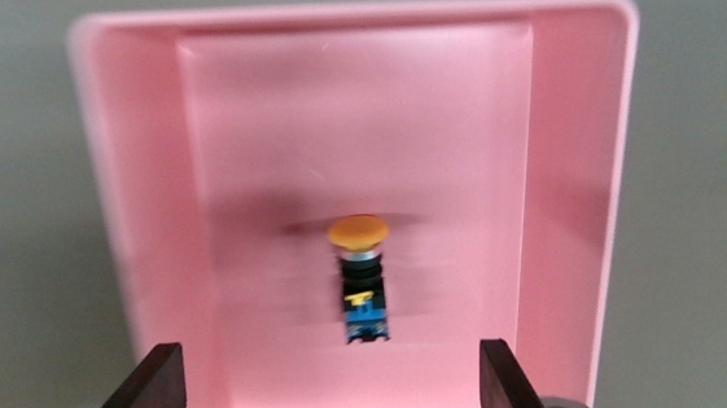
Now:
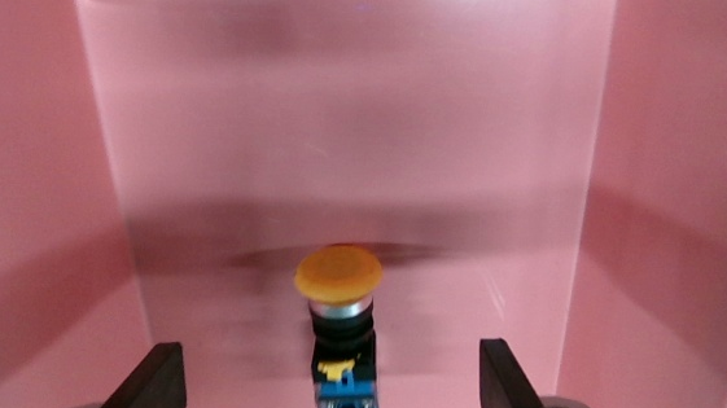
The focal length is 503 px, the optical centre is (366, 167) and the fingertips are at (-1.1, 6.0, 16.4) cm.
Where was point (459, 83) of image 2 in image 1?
[435, 101]
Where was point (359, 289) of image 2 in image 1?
[373, 239]
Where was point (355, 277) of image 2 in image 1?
[369, 231]
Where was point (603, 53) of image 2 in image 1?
[528, 79]
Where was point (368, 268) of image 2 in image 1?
[378, 226]
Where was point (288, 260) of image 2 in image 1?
[322, 228]
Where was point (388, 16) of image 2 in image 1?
[385, 59]
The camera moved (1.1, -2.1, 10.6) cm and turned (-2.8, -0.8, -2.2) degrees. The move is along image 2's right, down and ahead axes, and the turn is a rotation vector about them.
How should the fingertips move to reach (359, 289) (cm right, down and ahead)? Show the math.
Match in image 1: (373, 239)
Lens distortion: small
Corrected for the turn = (373, 239) rotated by (2.8, 0.8, 2.2) degrees = (378, 214)
Disparity in y = 214 - 289 = -75 px
Pixels from centre = 214 - 167 = 47 px
Depth = (focal length * move down - pixels from centre * move ahead) / disparity = (503 * (-2.1) - 47 * 10.6) / (-75) = (-1056.3 - 498.2) / (-75) = -1554.5 / (-75) = 20.7 cm
Right of the camera = (x - centre x) * depth / focal length = (359 - 366) * 20.7 / 503 = -0.3 cm
Down from the camera = (y - centre y) * depth / focal length = (289 - 167) * 20.7 / 503 = 5.0 cm
From the fingertips = (right, down, depth) - fingertips = (-0.3, 5.0, 20.7) - (-1.1, 6.0, 16.4) = (0.8, -1.0, 4.3) cm
Between the fingers? no
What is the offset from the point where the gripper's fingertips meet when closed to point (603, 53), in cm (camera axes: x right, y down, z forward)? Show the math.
Match in image 1: (528, 79)
Lens distortion: small
Corrected for the turn = (528, 79) rotated by (2.8, 0.8, 2.2) degrees = (541, 59)
Disparity in x = 541 - 603 = -62 px
Pixels from centre = 541 - 366 = 175 px
Depth = (focal length * move right - pixels from centre * move ahead) / disparity = (503 * 1.1 - 175 * 10.6) / (-62) = (553.3 - 1855) / (-62) = -1301.7 / (-62) = 21.0 cm
Right of the camera = (x - centre x) * depth / focal length = (603 - 366) * 21.0 / 503 = 9.9 cm
Down from the camera = (y - centre y) * depth / focal length = (53 - 167) * 21.0 / 503 = -4.8 cm
From the fingertips = (right, down, depth) - fingertips = (9.9, -4.8, 21.0) - (-1.1, 6.0, 16.4) = (11.0, -10.8, 4.6) cm
Between the fingers? no
